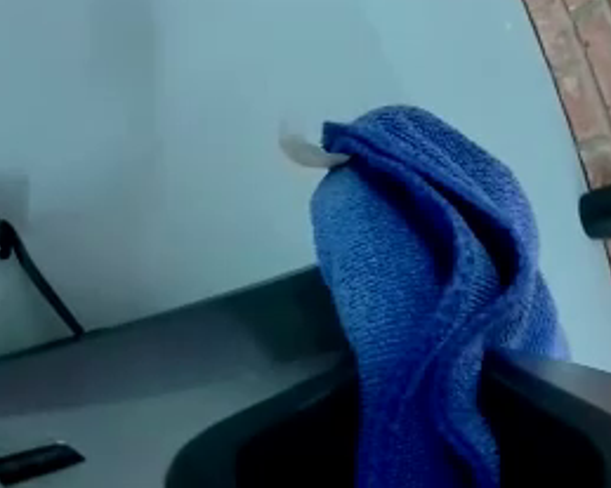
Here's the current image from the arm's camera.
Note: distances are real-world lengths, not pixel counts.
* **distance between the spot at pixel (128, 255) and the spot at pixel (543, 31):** 54.8 centimeters
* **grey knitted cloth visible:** no
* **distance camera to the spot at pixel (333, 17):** 23.4 centimeters
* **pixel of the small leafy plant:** can't see any small leafy plant
